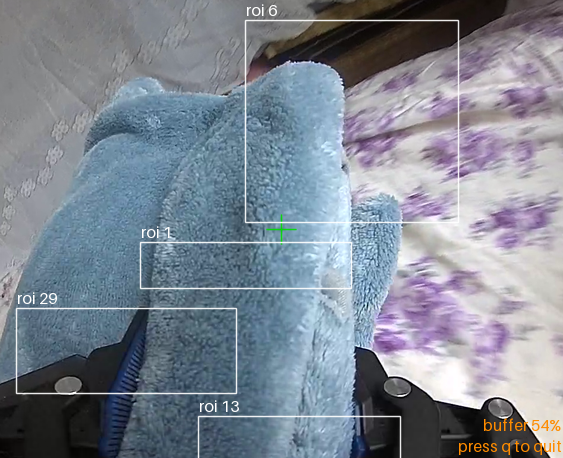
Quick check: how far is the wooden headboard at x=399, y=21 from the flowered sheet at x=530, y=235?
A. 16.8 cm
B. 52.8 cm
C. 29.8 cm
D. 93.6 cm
B
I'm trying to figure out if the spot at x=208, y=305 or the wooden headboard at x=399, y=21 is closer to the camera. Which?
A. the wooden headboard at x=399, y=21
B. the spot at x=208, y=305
B
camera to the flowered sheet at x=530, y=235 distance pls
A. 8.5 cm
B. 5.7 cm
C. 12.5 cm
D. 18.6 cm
D
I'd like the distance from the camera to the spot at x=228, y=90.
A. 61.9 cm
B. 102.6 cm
A
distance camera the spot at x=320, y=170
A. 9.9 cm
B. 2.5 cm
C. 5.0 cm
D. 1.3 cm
A
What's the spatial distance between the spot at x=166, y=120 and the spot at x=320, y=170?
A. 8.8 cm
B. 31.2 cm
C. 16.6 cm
A
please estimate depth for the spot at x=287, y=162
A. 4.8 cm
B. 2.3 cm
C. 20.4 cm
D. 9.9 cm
D
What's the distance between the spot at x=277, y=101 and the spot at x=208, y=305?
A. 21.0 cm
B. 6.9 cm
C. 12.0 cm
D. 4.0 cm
B
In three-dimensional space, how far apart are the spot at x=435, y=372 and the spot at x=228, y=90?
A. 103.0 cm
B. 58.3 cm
B
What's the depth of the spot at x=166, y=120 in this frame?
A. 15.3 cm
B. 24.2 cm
A
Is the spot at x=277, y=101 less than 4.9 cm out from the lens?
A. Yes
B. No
B
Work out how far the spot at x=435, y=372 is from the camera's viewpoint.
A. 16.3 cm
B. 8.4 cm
A
